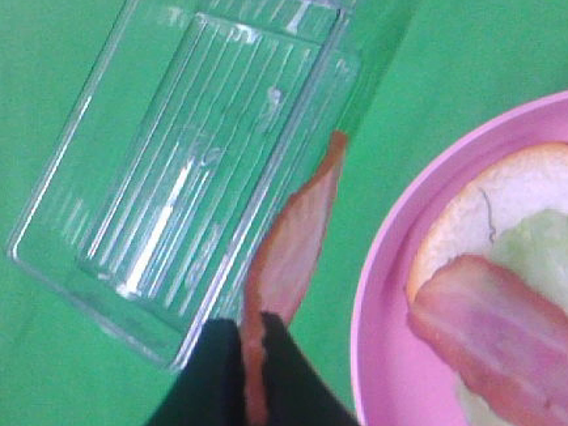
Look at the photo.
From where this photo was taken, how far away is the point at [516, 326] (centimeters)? 26 cm
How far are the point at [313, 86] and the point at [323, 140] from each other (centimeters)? 3 cm
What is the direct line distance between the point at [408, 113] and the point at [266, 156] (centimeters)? 8 cm
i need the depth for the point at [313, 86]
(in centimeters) 35 cm
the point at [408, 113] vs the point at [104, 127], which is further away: the point at [104, 127]
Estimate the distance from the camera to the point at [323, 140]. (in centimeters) 34 cm
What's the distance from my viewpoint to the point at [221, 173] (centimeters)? 37 cm
